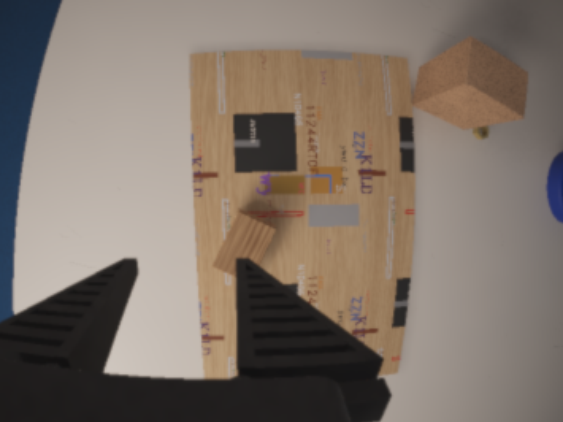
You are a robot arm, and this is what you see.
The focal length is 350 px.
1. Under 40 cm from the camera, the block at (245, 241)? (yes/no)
yes
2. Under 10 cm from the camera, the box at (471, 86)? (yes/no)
no
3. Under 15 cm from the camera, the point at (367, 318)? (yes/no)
no
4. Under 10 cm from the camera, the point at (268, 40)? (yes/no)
no
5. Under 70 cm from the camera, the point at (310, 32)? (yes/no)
yes
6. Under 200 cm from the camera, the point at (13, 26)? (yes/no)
yes
